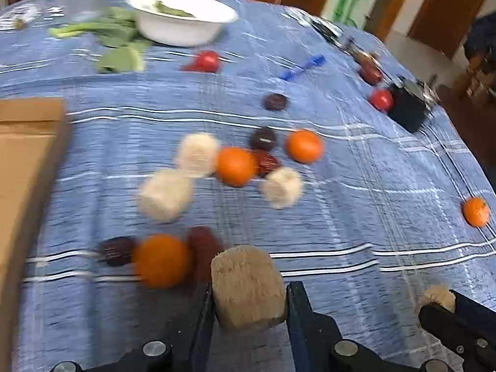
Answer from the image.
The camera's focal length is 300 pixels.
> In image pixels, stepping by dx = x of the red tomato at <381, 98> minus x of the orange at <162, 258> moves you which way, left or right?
right
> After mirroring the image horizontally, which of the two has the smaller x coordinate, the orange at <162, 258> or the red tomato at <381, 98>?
the red tomato
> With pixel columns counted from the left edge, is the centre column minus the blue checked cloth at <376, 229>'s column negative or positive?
negative
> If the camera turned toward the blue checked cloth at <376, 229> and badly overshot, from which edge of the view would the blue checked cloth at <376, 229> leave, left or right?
left
